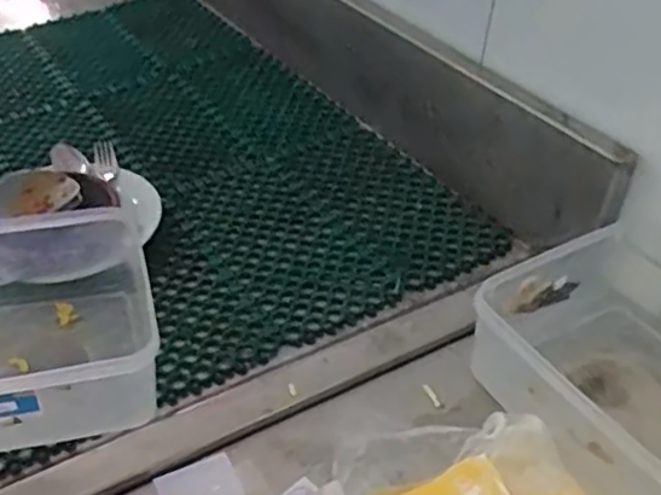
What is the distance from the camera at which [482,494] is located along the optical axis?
59.2cm

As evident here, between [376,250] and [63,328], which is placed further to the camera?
[376,250]

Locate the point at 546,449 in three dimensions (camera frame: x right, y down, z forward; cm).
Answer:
(16.7, 15.9, 60.7)

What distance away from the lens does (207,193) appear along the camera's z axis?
920mm

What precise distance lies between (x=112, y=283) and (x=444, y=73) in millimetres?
481

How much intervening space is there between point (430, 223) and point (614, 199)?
0.21 metres

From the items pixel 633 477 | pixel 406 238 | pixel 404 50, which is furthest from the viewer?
pixel 404 50

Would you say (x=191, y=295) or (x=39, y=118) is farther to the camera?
(x=39, y=118)

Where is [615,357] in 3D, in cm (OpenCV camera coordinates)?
(26.2, 10.4, 73.7)

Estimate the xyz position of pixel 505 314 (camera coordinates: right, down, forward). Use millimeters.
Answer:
(157, 62, 709)

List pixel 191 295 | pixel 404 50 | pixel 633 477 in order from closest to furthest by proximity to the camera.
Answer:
pixel 633 477 < pixel 191 295 < pixel 404 50

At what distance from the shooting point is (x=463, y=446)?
2.053 ft

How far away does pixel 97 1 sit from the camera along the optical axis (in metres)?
1.50

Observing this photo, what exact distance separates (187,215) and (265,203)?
0.308ft

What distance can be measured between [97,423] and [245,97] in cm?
63.4

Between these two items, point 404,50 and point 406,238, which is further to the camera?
point 404,50

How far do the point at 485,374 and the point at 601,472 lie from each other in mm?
116

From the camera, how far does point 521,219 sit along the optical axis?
2.839 ft

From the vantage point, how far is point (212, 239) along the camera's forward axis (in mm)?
857

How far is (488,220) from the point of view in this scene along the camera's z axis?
0.90 m

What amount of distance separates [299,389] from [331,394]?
0.03 meters

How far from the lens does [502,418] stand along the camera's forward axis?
0.62 metres

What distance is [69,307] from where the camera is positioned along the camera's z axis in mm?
742
